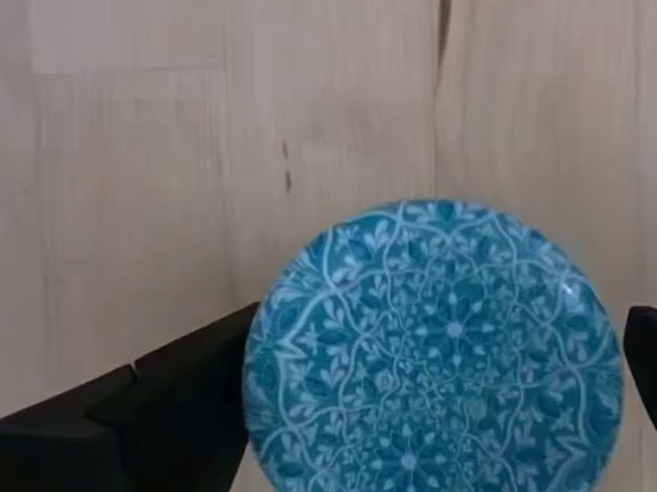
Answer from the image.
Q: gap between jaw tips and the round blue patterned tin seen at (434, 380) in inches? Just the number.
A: 1.0
